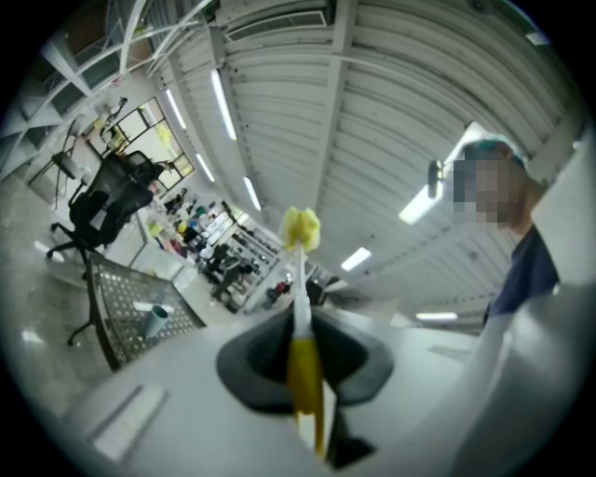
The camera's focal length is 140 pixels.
Operator: Would the point at [309, 129] be more than 0.64 metres from the camera in this shot? Answer yes or no.
Robot: yes
Operator: Checking: how far is the point at [265, 134] from my camera right now?
Robot: about 2.02 metres
Operator: Determine the distance from the point at [346, 208] to the point at [332, 260].
Robot: about 2.33 metres
Operator: Tell me the depth offset from the point at [341, 127] to the point at [346, 208].
Robot: about 0.99 metres
Operator: By how much does the camera's distance to the point at [332, 260] exceed its distance to the point at [410, 238]?
Robot: about 2.41 metres
